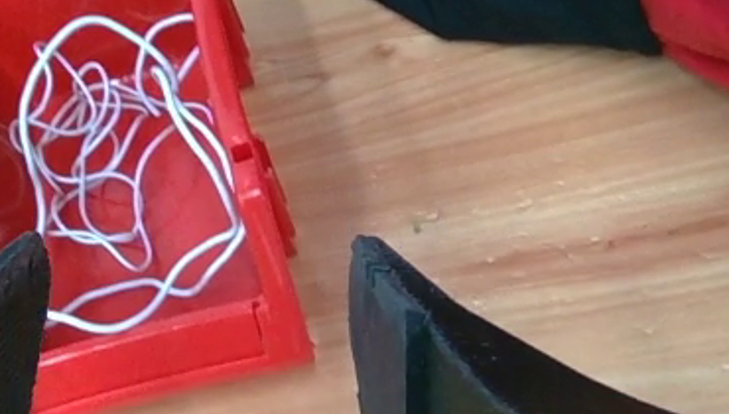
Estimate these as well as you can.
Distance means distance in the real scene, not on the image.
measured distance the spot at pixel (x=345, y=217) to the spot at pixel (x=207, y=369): 4 inches
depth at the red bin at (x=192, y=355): 11 inches
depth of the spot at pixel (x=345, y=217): 14 inches
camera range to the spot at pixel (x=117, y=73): 15 inches
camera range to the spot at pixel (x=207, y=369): 12 inches
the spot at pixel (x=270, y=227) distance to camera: 11 inches
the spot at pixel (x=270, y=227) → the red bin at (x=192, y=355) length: 2 inches
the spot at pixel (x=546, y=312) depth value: 13 inches
